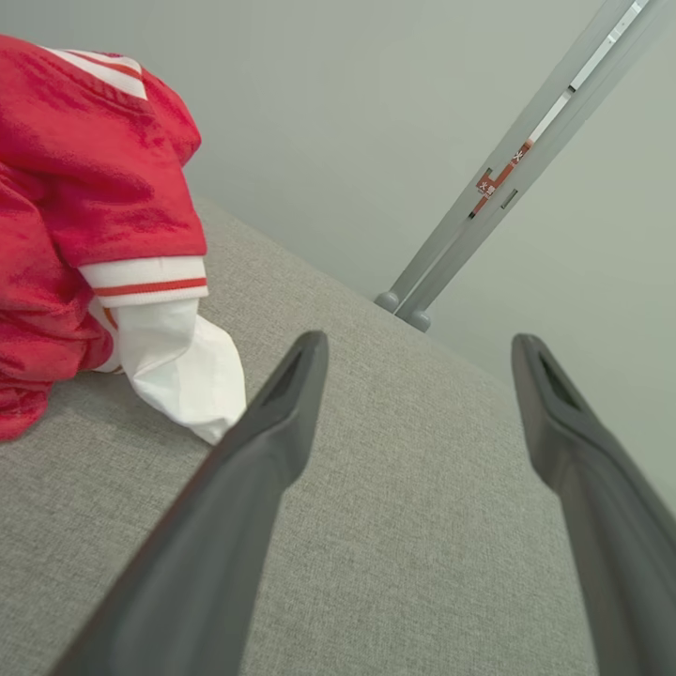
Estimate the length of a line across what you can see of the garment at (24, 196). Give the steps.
Real size ≈ 15.3 cm
Edge pixels: (24, 41), (24, 429)
Apparent size = 429 − 41 = 388 px
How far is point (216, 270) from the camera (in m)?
0.34
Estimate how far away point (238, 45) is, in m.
0.61
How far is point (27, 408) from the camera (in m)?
0.19
